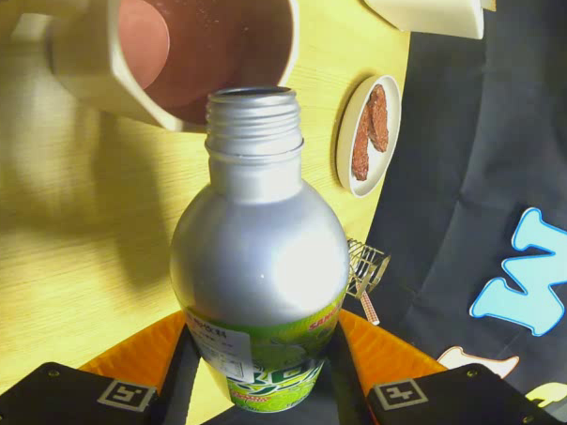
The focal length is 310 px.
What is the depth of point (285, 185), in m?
0.085
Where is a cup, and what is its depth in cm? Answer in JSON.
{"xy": [178, 32], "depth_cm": 15.6}
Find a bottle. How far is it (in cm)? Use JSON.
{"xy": [258, 266], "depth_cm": 8.0}
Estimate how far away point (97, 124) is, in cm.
16.6
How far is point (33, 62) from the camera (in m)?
0.120
